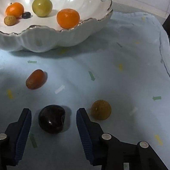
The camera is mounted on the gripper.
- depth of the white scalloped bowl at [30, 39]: 13 centimeters
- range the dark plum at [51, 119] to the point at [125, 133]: 8 centimeters
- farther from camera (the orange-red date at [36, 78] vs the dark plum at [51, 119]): the orange-red date
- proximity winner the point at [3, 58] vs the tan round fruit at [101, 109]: the tan round fruit at [101, 109]
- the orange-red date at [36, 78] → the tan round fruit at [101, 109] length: 9 centimeters
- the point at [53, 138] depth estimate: 12 centimeters
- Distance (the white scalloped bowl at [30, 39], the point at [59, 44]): 4 centimeters
